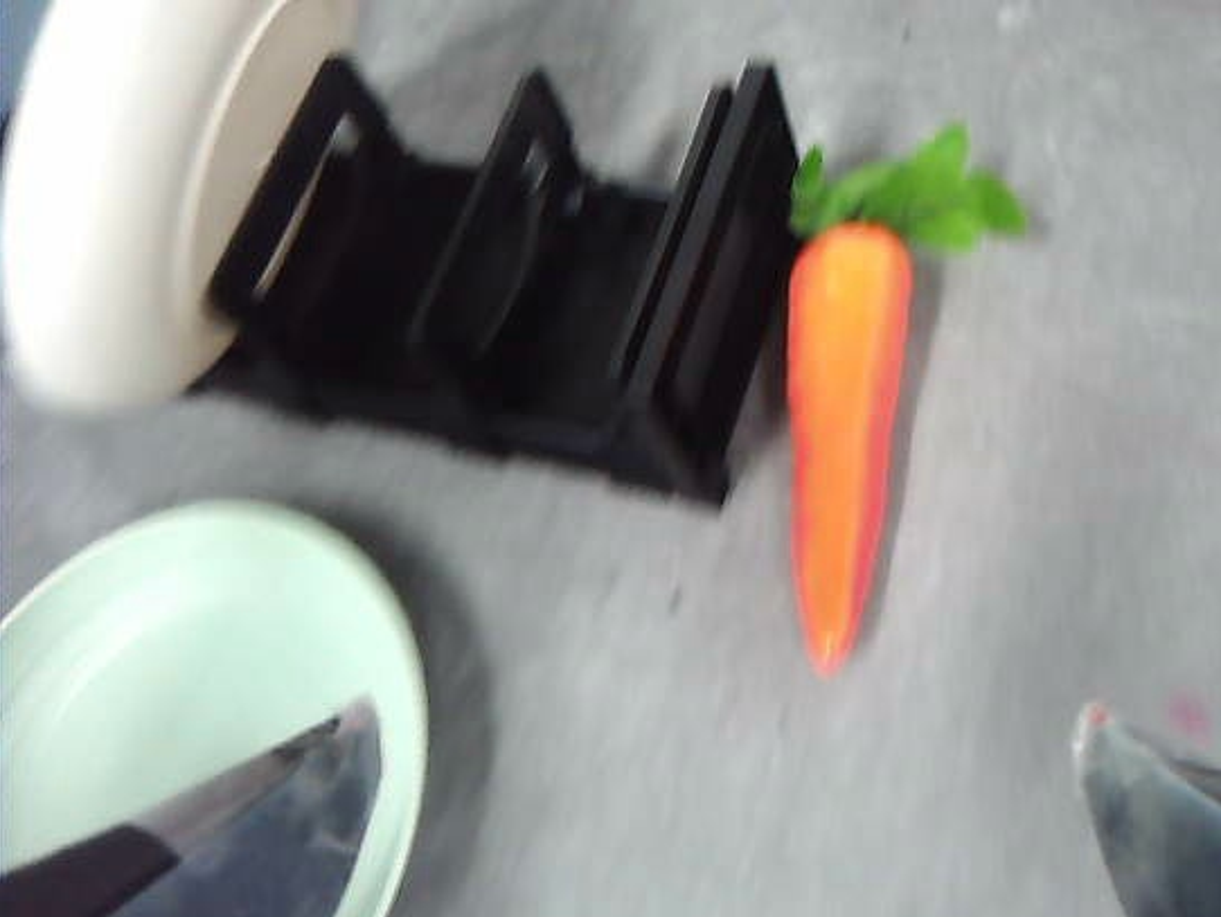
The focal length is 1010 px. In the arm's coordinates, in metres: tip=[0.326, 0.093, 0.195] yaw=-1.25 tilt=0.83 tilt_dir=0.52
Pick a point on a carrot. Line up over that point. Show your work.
Carrot: pixel (845, 429)
Spot straight below the gripper: (859, 885)
Gap right in the picture ~ 0.005 m
Gap up in the picture ~ 0.131 m
Picture right, in the arm's axes = (cos(yaw), sin(yaw)) = (cos(-1.25), sin(-1.25)) = (0.315, -0.949)
Picture up, in the arm's axes = (-sin(yaw), cos(yaw)) = (0.949, 0.315)
Move = gap right * picture right + gap up * picture up = 0.005 * (0.315, -0.949) + 0.131 * (0.949, 0.315) = (0.126, 0.037) m
Goal = tip + move = (0.326, 0.093) + (0.126, 0.037) = (0.452, 0.130) m
Distance to move = sqrt(0.126**2 + 0.037**2) = 0.131 m
Lined up to begin with (within 0.02 m)? 0.131 >= 0.02, so no
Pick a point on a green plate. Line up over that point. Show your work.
Green plate: pixel (179, 699)
Spot straight below the gripper: (859, 885)
Gap right in the picture ~ -0.243 m
Gap up in the picture ~ 0.069 m
Picture right, in the arm's axes = (cos(yaw), sin(yaw)) = (cos(-1.25), sin(-1.25)) = (0.315, -0.949)
Picture up, in the arm's axes = (-sin(yaw), cos(yaw)) = (0.949, 0.315)
Move = gap right * picture right + gap up * picture up = -0.243 * (0.315, -0.949) + 0.069 * (0.949, 0.315) = (-0.011, 0.252) m
Goal = tip + move = (0.326, 0.093) + (-0.011, 0.252) = (0.315, 0.345) m
Distance to move = sqrt((-0.011)**2 + 0.252**2) = 0.252 m
Lined up to begin with (within 0.02 m)? 0.252 >= 0.02, so no
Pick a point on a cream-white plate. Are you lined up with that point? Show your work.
Cream-white plate: pixel (120, 192)
Spot straight below the gripper: (859, 885)
Gap right in the picture ~ -0.180 m
Gap up in the picture ~ 0.166 m
Picture right, in the arm's axes = (cos(yaw), sin(yaw)) = (cos(-1.25), sin(-1.25)) = (0.315, -0.949)
Picture up, in the arm's axes = (-sin(yaw), cos(yaw)) = (0.949, 0.315)
Move = gap right * picture right + gap up * picture up = -0.180 * (0.315, -0.949) + 0.166 * (0.949, 0.315) = (0.101, 0.223) m
Goal = tip + move = (0.326, 0.093) + (0.101, 0.223) = (0.427, 0.316) m
Distance to move = sqrt(0.101**2 + 0.223**2) = 0.245 m
Lined up (within 0.02 m)? 0.245 >= 0.02, so no
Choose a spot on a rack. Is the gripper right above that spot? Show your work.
Rack: pixel (514, 291)
Spot straight below the gripper: (859, 885)
Gap right in the picture ~ -0.112 m
Gap up in the picture ~ 0.200 m
Picture right, in the arm's axes = (cos(yaw), sin(yaw)) = (cos(-1.25), sin(-1.25)) = (0.315, -0.949)
Picture up, in the arm's axes = (-sin(yaw), cos(yaw)) = (0.949, 0.315)
Move = gap right * picture right + gap up * picture up = -0.112 * (0.315, -0.949) + 0.200 * (0.949, 0.315) = (0.155, 0.169) m
Goal = tip + move = (0.326, 0.093) + (0.155, 0.169) = (0.481, 0.262) m
Distance to move = sqrt(0.155**2 + 0.169**2) = 0.229 m
Lined up (within 0.02 m)? 0.229 >= 0.02, so no
